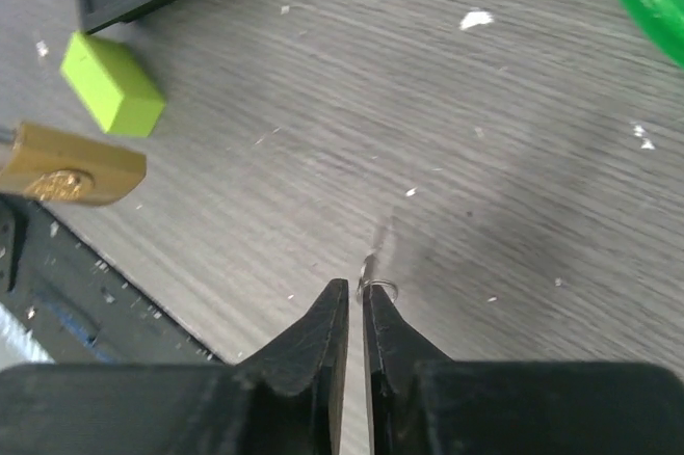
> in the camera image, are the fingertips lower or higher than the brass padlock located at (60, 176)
lower
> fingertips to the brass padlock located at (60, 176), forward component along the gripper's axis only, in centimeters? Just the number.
0.8
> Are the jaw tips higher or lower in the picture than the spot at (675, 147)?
lower
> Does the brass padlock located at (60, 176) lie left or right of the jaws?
left
